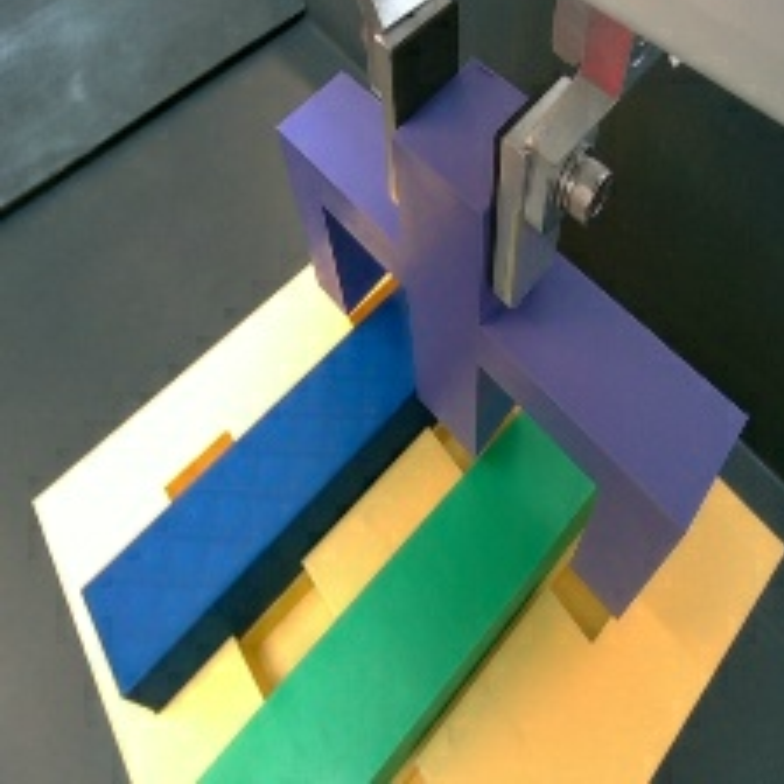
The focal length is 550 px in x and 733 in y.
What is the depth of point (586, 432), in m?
0.135
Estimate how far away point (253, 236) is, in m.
0.377
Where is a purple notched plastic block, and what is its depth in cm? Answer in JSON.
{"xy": [631, 411], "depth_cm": 13.7}
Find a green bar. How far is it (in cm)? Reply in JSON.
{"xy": [355, 708], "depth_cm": 17.7}
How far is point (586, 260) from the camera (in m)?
0.343
